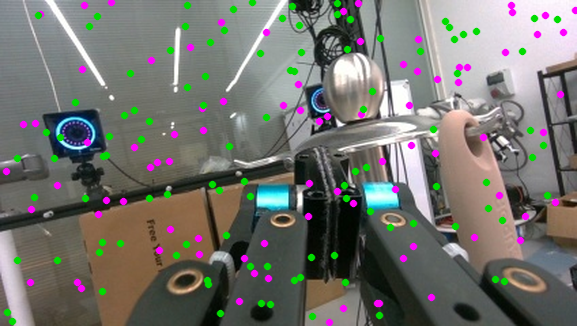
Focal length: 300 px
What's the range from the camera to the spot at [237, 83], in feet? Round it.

9 feet

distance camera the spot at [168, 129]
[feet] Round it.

8 feet

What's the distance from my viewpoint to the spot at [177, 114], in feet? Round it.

8 feet

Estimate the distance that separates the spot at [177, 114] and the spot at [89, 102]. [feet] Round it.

2 feet

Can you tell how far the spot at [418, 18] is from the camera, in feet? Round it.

11 feet

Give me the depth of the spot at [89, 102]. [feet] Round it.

8 feet

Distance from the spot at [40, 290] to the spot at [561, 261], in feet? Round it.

12 feet

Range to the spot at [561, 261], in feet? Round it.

6 feet

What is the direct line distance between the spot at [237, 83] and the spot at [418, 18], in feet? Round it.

7 feet

